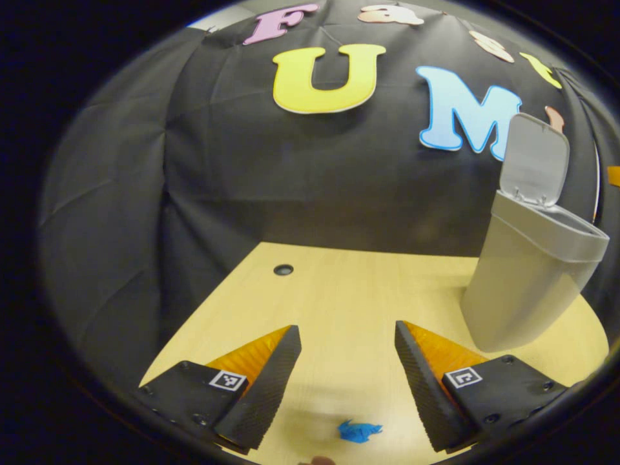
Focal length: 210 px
checking depth order, pixel [188, 325] or pixel [345, 198] nearer the camera? Answer in a sentence.
Answer:
Pixel [188, 325] is nearer the lens.
Could you work out the distance between pixel [400, 371] and pixel [197, 299] (inches)? Tell me briefly.
Answer:
Close to 39.5 in.
distance camera pixel [250, 298]
(in inches) Tell me briefly.
Answer:
18.4 in.
